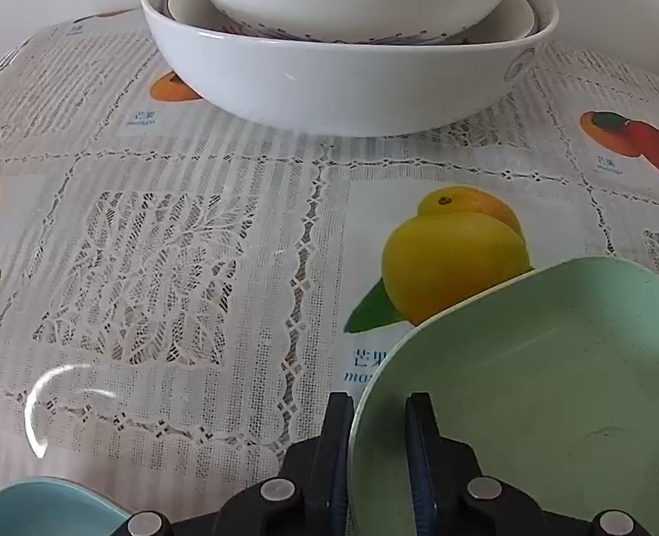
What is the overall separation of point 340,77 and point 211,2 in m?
0.083

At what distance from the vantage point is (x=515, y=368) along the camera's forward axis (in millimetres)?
134

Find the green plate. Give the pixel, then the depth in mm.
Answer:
(561, 413), 127 mm

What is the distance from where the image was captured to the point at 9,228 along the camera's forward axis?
0.553 ft

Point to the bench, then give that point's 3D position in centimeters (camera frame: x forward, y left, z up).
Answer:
(173,265), at (15.7, 5.9, 0.2)

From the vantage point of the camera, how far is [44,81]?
0.776 ft

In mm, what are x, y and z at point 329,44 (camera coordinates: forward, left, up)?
(120, 1, 68)

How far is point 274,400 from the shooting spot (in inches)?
5.23

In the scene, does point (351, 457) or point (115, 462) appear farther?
point (115, 462)

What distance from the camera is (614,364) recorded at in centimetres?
13.4

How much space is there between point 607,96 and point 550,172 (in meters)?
0.120

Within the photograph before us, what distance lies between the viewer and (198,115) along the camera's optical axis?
0.205 metres

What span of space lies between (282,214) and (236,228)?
0.019 metres

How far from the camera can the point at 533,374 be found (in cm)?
13.3

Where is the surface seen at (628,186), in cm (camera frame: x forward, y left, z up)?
(18.8, -15.7, 4.7)

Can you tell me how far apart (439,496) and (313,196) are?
0.421ft

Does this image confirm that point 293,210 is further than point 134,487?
Yes

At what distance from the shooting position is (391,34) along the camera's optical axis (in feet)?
0.457
